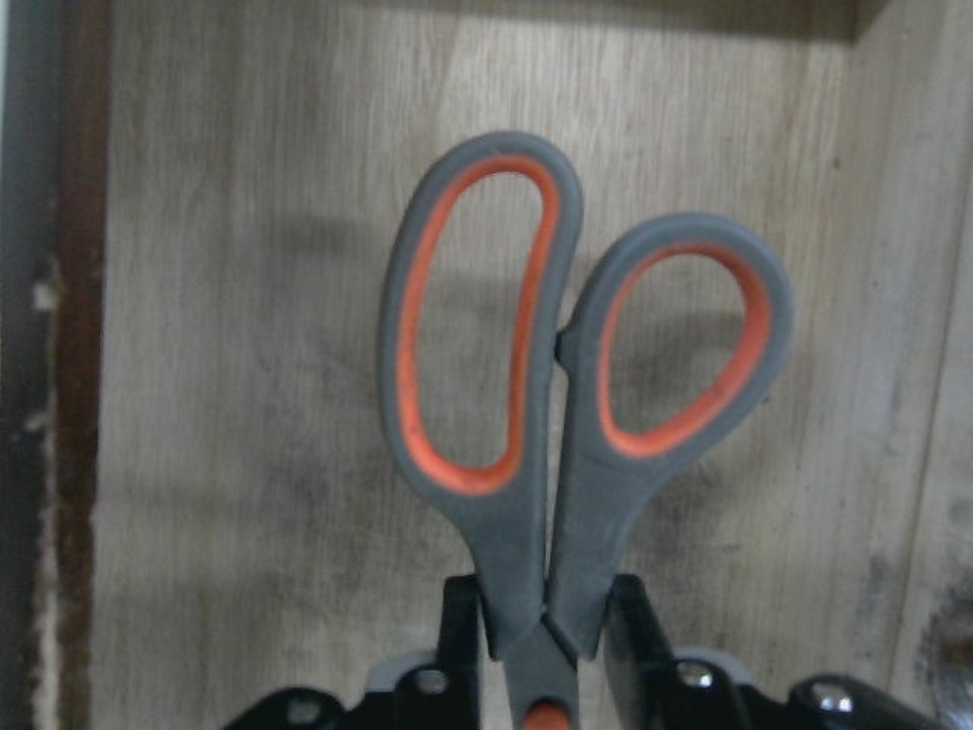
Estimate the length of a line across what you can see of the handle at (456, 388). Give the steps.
Real span: about 3.5 cm
Endpoints: (379, 381), (547, 398)
Span in pixels = sqrt((547 - 379)^2 + (398 - 381)^2) = 169 px
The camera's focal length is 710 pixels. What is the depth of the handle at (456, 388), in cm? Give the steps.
Depth = focal length * real span / span in pixels = 710 * 3.5 / 169 = 14.7 cm
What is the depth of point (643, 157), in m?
0.176
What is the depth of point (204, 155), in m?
0.176
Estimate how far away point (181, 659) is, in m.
0.197
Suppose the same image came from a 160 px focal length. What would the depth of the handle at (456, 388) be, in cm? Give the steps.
Depth = focal length * real span / span in pixels = 160 * 3.5 / 169 = 3.3 cm
